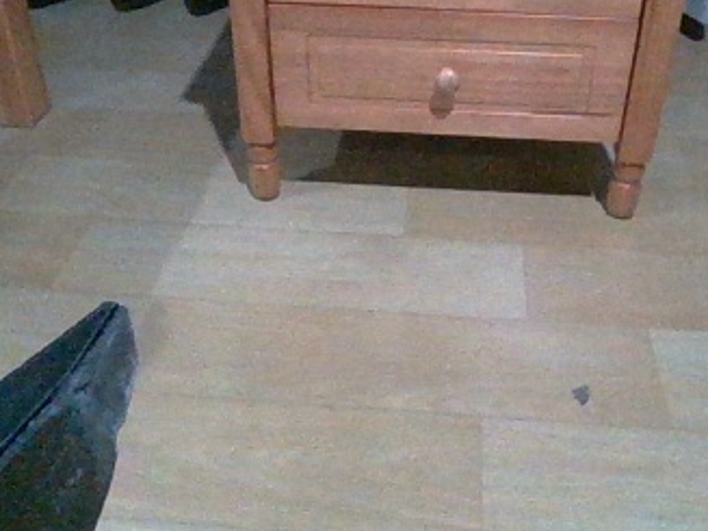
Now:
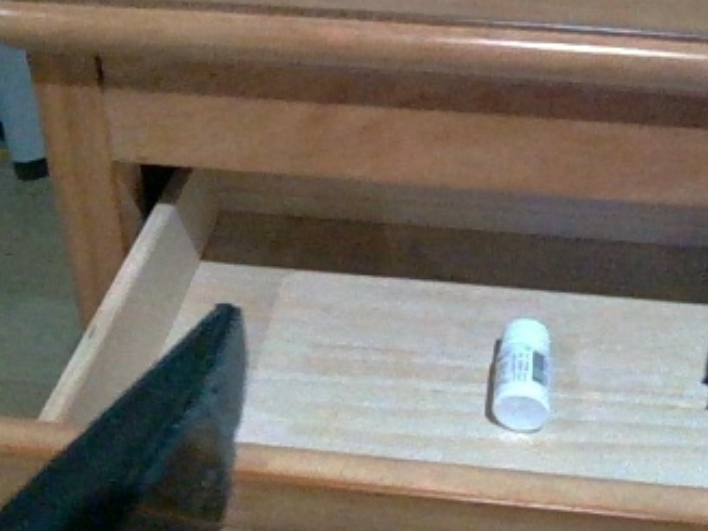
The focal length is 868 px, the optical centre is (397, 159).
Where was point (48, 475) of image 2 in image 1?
on the gripper
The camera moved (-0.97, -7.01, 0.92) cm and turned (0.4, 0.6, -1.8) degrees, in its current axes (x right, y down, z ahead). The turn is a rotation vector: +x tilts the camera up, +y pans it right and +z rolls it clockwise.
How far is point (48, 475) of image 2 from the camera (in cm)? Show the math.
Match in image 1: it moves with the camera, so can't triangulate
Depth by eye ≈ 7.2 cm
